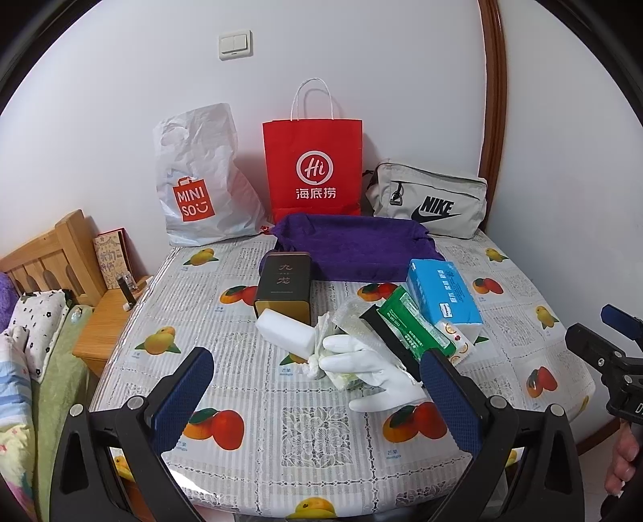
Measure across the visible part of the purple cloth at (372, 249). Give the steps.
Physical span ~ 34.6 cm
Endpoints: (275, 244), (438, 253)
Apparent span = sqrt((438 - 275)**2 + (253 - 244)**2) = 163 px
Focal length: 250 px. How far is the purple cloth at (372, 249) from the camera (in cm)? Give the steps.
Distance = focal length * physical span / apparent span = 250 * 34.6 / 163 = 53.1 cm
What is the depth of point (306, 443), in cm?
23.3
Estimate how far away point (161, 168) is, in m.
0.417
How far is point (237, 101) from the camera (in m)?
0.508
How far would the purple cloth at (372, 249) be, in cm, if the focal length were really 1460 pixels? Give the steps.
Distance = focal length * physical span / apparent span = 1460 * 34.6 / 163 = 309.9 cm
